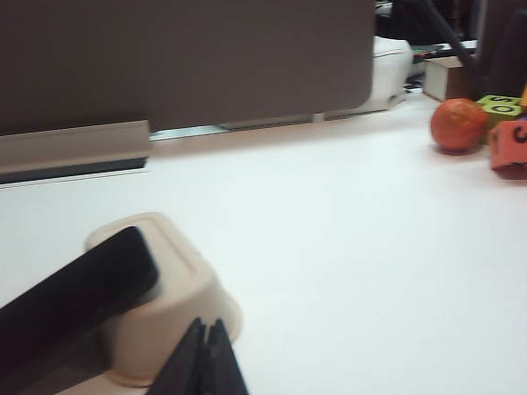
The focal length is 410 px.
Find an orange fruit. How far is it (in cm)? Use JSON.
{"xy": [459, 120], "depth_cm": 58.8}
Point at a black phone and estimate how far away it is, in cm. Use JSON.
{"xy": [23, 340], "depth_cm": 29.4}
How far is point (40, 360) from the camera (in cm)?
27.8
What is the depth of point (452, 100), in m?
0.61
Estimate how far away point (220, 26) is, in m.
0.71
